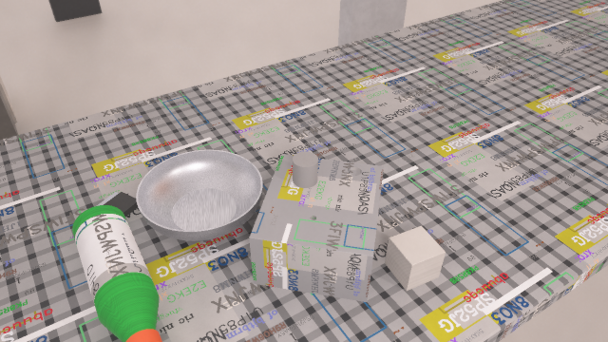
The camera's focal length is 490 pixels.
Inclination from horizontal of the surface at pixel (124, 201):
1 deg
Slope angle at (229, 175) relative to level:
38 deg
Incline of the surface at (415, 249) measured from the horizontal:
0 deg
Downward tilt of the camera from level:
39 deg
